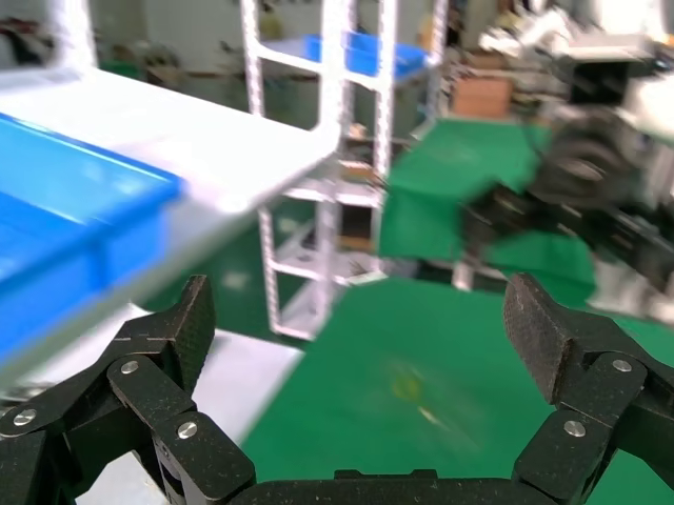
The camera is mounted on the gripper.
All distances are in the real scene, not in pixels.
How much distance lies between point (499,402) and point (13,370), point to point?
=> ~54.9 cm
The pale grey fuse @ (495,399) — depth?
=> Not found
How far away does the bin wall @ (4,209) sit from the point where this was shot?
=> ~37.5 cm
